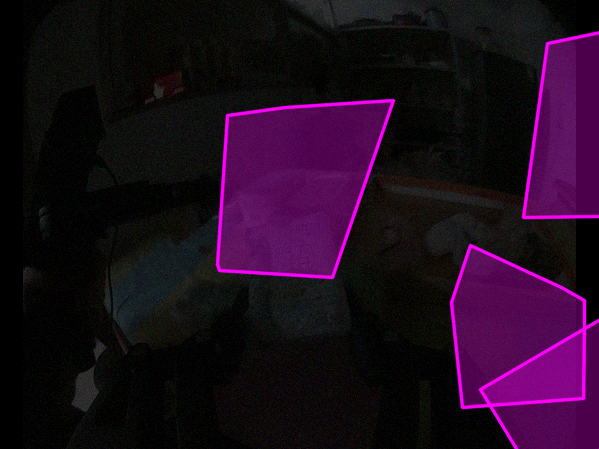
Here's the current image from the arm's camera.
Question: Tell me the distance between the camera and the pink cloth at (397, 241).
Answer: Depth: 22.3 centimetres.

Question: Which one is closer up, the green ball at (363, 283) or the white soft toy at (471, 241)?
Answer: The green ball is nearer.

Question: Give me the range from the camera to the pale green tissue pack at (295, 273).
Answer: The depth is 10.5 centimetres.

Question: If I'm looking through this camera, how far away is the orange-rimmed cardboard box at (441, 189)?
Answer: Close to 31.0 centimetres.

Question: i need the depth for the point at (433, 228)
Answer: It's roughly 22.6 centimetres from the lens.

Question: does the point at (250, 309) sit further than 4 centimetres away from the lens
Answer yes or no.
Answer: Yes

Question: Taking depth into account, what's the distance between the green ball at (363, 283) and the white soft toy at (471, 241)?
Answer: ~14.1 centimetres

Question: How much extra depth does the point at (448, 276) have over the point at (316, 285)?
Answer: Estimated 8.8 centimetres.

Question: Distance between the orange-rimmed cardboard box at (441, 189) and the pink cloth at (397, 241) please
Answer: It's about 17.3 centimetres.

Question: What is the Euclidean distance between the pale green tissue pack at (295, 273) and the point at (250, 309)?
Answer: Around 2.7 centimetres.

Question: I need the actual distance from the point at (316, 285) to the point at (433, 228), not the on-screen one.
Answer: About 19.8 centimetres apart.

